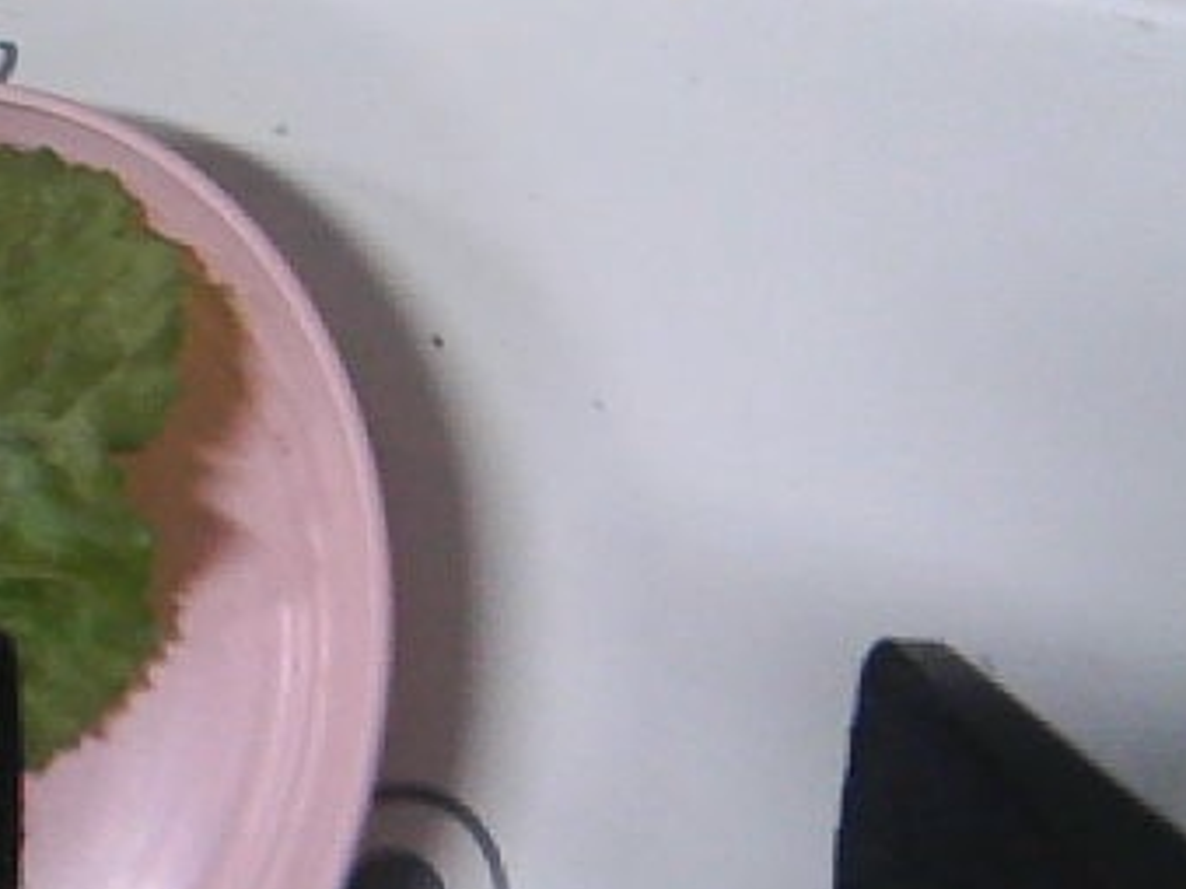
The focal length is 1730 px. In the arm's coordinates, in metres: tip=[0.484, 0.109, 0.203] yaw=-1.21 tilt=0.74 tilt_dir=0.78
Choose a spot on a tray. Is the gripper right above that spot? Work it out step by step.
Tray: at (820, 264)
Where the gripper would land: (758, 817)
Error right in the picture ≈ 0.013 m
Error up in the picture ≈ 0.082 m
Picture right, in the arm's axes = (cos(yaw), sin(yaw)) = (cos(-1.21), sin(-1.21)) = (0.353, -0.936)
Picture up, in the arm's axes = (-sin(yaw), cos(yaw)) = (0.936, 0.353)
Move = error right × picture right + error up × picture up = 0.013 × (0.353, -0.936) + 0.082 × (0.936, 0.353) = (0.081, 0.017) m
New position = tip + move = (0.484, 0.109) + (0.081, 0.017) = (0.565, 0.126) m
Length of the move = √(0.081² + 0.017²) = 0.083 m
Lined up (within 0.02 m)? 0.083 ≥ 0.02, so no
